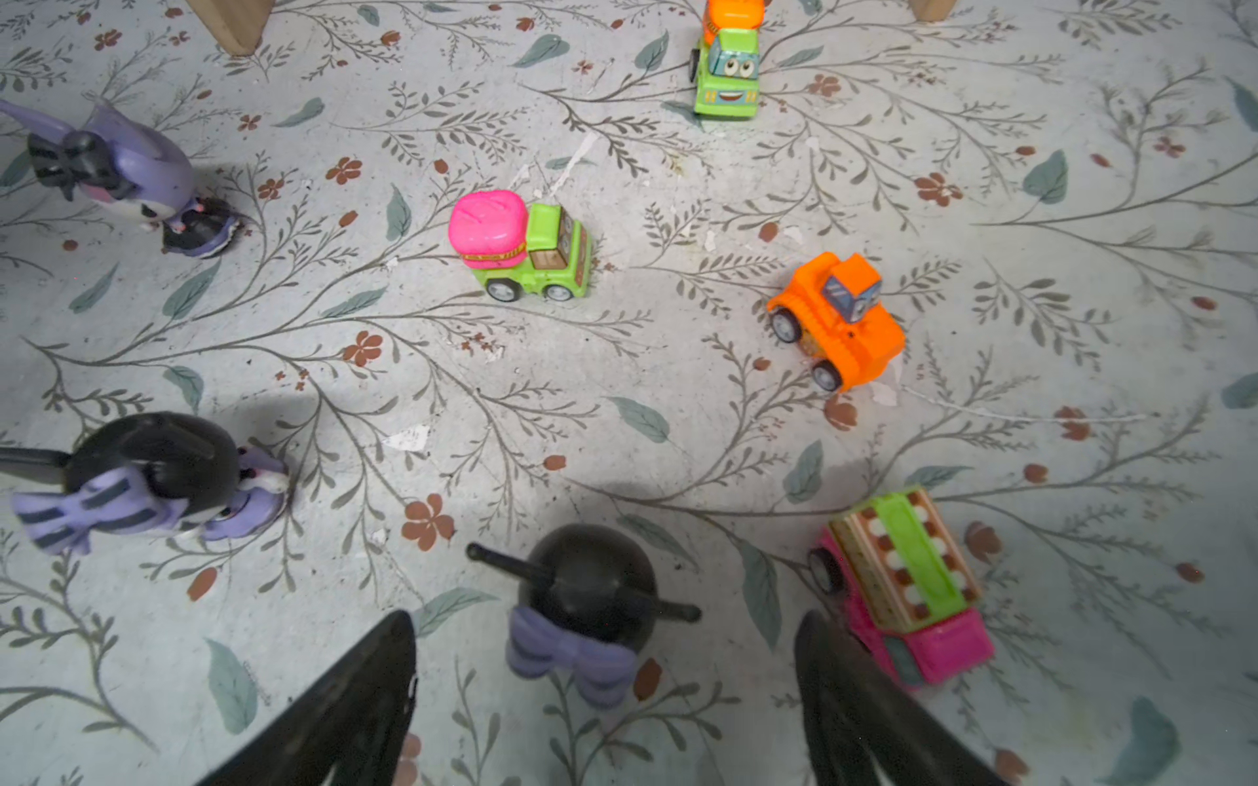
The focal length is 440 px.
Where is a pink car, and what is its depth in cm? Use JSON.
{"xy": [911, 585], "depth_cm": 11.2}
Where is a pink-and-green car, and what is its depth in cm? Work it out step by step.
Location: (526, 249)
Edges: (453, 246), (592, 246)
Size in the image = 592 - 453 = 139 px
True size ≈ 5.4 cm
Distance from the camera = focal length × true size / size in the image = 440 × 5.4 / 139 = 17.1 cm
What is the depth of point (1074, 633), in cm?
13.5
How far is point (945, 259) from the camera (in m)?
0.18
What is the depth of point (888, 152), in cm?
20.6
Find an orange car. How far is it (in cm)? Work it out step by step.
Location: (827, 312)
Edges: (797, 269), (883, 371)
Size in the image = √((883 - 797)² + (371 - 269)²) = 133 px
True size ≈ 4.4 cm
Distance from the camera = focal length × true size / size in the image = 440 × 4.4 / 133 = 14.6 cm
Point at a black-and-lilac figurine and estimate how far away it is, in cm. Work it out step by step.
Location: (124, 165)
Edges: (96, 202), (141, 124)
Size in the image = √((141 - 96)² + (202 - 124)²) = 90 px
True size ≈ 3.4 cm
Distance from the camera = focal length × true size / size in the image = 440 × 3.4 / 90 = 16.6 cm
